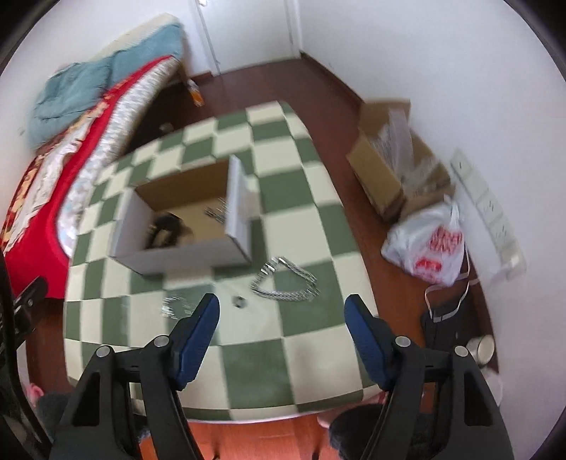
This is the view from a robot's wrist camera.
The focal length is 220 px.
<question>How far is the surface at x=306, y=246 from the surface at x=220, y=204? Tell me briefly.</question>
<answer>About 144 mm.</answer>
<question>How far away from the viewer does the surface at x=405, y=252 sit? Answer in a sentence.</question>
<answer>Its depth is about 599 mm.</answer>
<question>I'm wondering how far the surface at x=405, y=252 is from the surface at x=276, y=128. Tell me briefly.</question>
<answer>About 514 mm apart.</answer>
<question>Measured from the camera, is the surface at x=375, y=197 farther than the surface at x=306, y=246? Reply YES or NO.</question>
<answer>YES</answer>
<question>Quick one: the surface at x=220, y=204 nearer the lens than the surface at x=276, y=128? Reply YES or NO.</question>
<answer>YES</answer>
